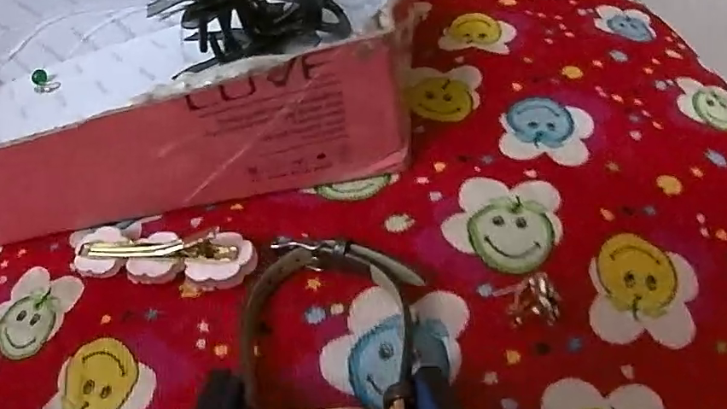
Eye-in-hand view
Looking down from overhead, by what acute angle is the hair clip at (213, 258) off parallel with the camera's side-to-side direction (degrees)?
approximately 6°
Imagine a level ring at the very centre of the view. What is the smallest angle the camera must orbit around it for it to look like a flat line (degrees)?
approximately 46°
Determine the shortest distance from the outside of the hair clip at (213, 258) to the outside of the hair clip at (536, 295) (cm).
approximately 7.0 cm
